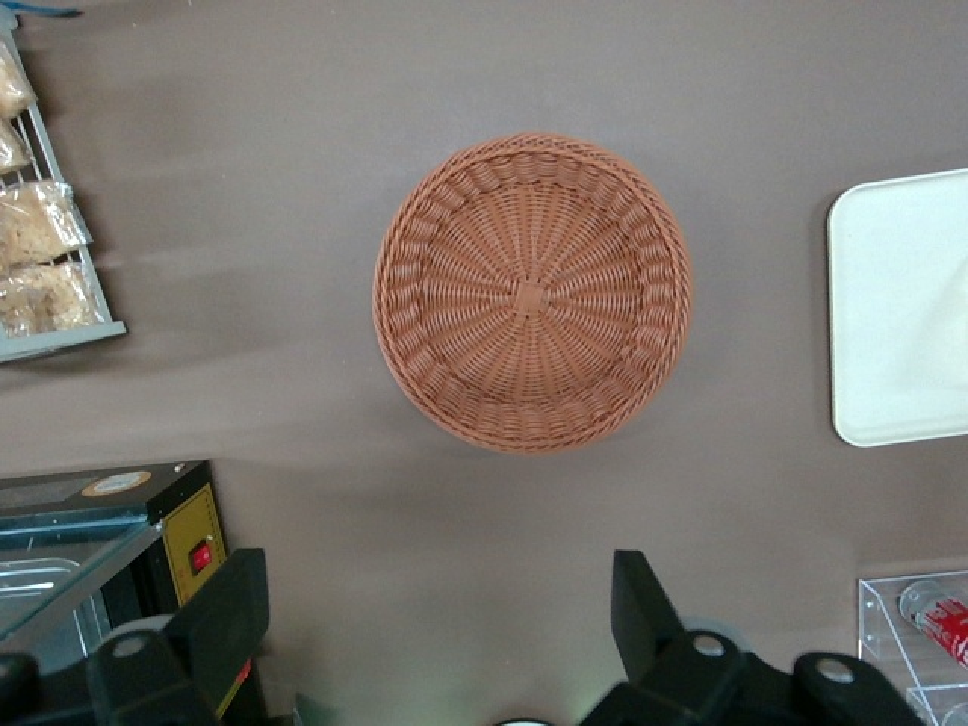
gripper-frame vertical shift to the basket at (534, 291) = Up 6 cm
